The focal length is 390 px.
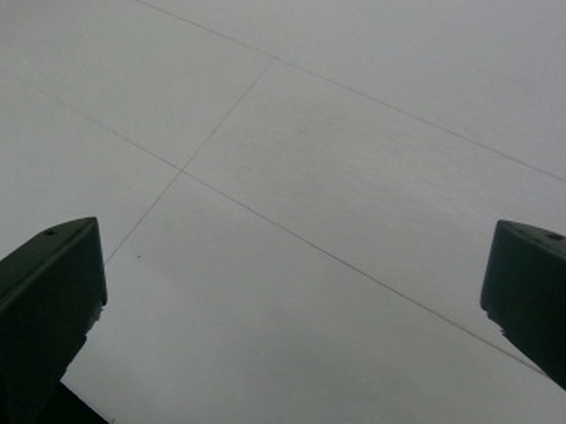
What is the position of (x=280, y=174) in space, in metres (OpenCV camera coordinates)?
(-0.002, -0.020, 0.199)

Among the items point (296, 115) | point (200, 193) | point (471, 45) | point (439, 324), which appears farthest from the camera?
point (471, 45)

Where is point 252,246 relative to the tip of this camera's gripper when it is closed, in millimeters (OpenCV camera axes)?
(-16, 10, 70)

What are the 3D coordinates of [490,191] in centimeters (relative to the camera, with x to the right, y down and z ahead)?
(10.1, -1.0, 19.5)

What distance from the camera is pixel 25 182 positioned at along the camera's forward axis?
19.6 centimetres

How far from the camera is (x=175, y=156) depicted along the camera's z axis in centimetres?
20.4

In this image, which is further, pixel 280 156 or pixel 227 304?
pixel 280 156

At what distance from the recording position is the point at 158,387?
15.7 centimetres

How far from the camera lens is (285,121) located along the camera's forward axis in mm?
213

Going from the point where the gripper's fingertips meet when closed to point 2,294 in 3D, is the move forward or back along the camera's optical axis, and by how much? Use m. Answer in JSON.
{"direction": "back", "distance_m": 0.056}

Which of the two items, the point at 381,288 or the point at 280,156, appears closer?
the point at 381,288

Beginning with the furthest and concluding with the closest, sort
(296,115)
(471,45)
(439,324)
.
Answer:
(471,45) > (296,115) > (439,324)

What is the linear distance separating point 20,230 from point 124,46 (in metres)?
0.131

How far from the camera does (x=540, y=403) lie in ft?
0.514

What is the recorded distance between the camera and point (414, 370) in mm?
161

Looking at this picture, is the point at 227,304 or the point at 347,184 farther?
the point at 347,184

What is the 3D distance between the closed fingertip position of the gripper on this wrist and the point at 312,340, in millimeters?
72

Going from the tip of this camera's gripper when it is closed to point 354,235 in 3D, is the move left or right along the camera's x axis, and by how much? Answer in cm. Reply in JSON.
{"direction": "right", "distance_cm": 3.3}

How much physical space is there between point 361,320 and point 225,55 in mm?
172

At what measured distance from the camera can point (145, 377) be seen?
0.158 meters

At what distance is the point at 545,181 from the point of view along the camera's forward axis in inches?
7.78

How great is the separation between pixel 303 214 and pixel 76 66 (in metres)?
0.172

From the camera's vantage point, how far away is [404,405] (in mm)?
155

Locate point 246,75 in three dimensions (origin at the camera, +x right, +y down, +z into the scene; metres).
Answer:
(-0.022, -0.081, 0.227)

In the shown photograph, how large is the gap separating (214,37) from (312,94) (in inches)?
3.00

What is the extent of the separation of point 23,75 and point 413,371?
272 mm

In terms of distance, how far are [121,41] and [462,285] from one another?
241 mm
